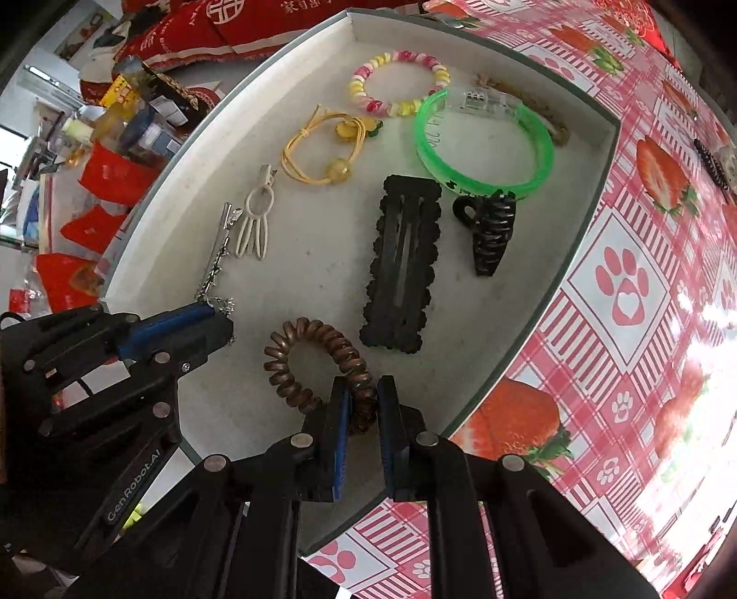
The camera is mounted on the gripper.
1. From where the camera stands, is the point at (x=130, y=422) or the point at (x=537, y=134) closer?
The point at (x=130, y=422)
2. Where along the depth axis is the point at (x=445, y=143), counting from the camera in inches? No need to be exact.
5 inches
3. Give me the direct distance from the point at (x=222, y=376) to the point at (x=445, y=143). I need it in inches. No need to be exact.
7 inches
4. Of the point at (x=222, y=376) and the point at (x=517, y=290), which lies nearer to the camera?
The point at (x=517, y=290)
